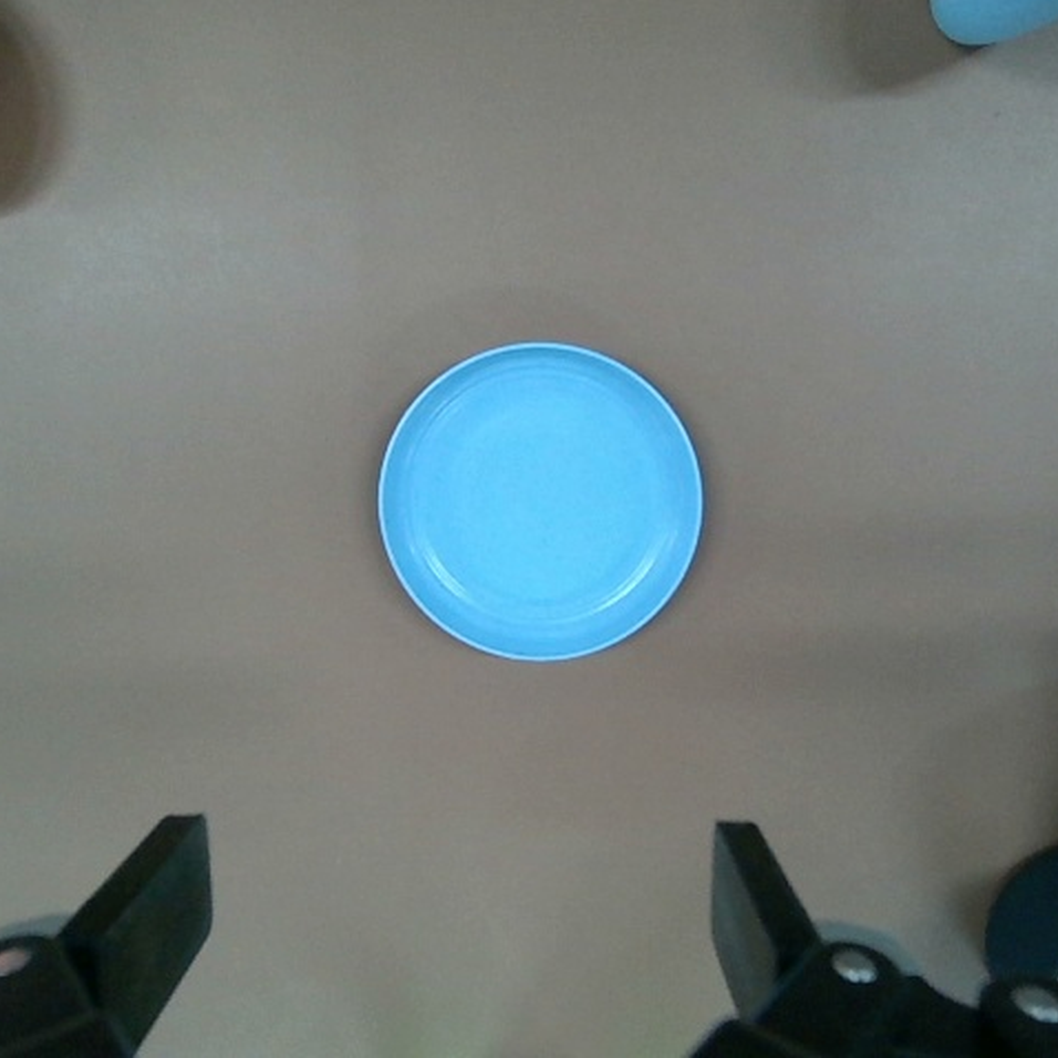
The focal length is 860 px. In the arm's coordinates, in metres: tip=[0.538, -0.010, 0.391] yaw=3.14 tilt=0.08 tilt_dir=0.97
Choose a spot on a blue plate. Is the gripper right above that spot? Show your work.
Blue plate: at (541, 499)
Spot straight below the gripper: (530, 513)
Gap right in the image ≈ 0.007 m
Gap up in the image ≈ 0.009 m
Image right, in the arm's axes = (cos(yaw), sin(yaw)) = (cos(3.14), sin(3.14)) = (-1.000, 0.002)
Image up, in the arm's axes = (-sin(yaw), cos(yaw)) = (-0.002, -1.000)
Move = gap right × image right + gap up × image up = 0.007 × (-1.000, 0.002) + 0.009 × (-0.002, -1.000) = (-0.007, -0.009) m
Target = tip + move = (0.538, -0.010) + (-0.007, -0.009) = (0.531, -0.019) m
Distance to move = √((-0.007)² + (-0.009)²) = 0.011 m
Lined up (within 0.02 m)? 0.011 < 0.02, so yes
